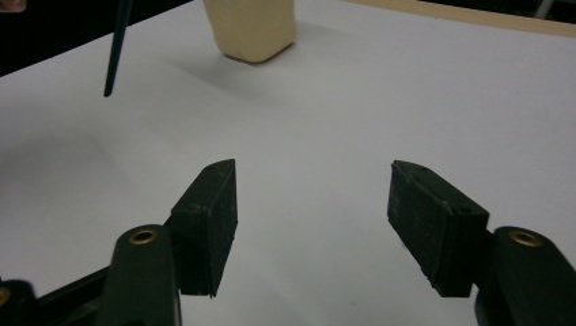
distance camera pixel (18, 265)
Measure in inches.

7.8

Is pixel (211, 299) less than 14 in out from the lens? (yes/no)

Yes

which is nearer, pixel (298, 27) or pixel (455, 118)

pixel (455, 118)

